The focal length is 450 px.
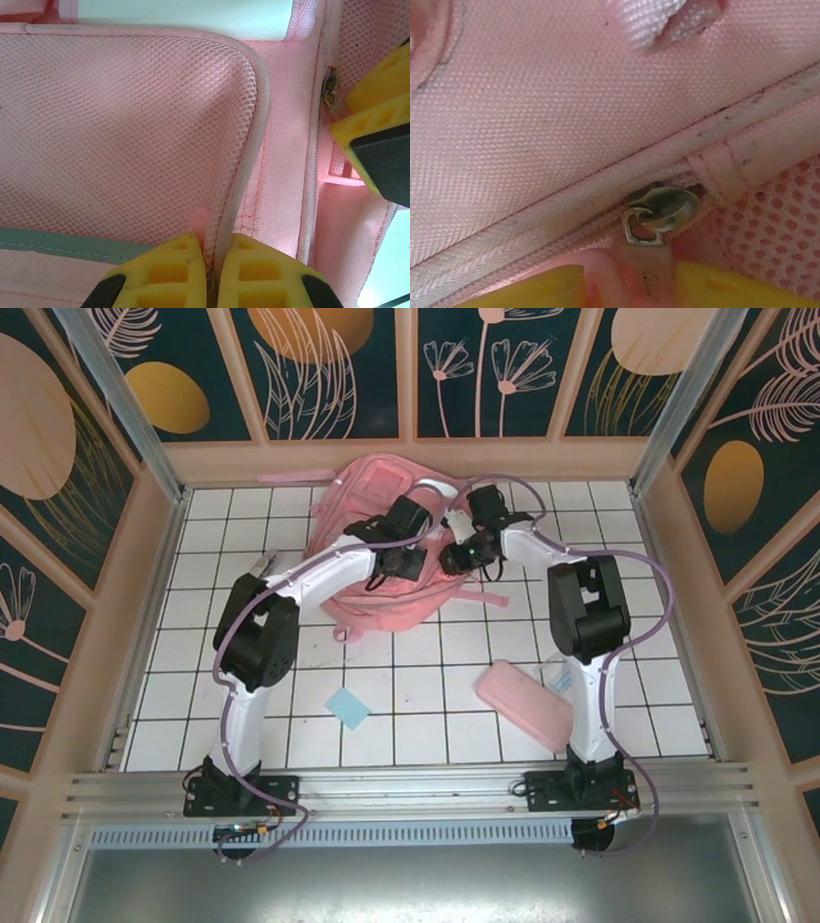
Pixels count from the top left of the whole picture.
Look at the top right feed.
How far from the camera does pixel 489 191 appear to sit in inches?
3.24

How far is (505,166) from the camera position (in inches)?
3.15

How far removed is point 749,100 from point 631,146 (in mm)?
25

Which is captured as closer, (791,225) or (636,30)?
(636,30)

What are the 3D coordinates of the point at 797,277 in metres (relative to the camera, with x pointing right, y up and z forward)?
(0.041, -0.028, 0.101)

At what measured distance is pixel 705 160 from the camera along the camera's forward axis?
8.6cm

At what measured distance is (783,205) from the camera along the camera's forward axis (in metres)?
0.104

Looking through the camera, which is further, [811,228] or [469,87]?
[811,228]

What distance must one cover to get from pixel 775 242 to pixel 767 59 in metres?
0.045

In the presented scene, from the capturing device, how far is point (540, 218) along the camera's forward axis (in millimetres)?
86

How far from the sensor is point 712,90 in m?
0.082

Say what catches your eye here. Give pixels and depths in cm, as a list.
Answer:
- metal zip slider (657,213): 8.7 cm

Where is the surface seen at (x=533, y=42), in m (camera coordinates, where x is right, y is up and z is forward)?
(-0.014, 0.020, 0.077)

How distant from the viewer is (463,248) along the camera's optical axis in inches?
3.50

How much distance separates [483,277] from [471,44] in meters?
0.046

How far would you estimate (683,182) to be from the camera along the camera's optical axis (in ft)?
0.286

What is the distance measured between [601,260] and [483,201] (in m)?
0.027
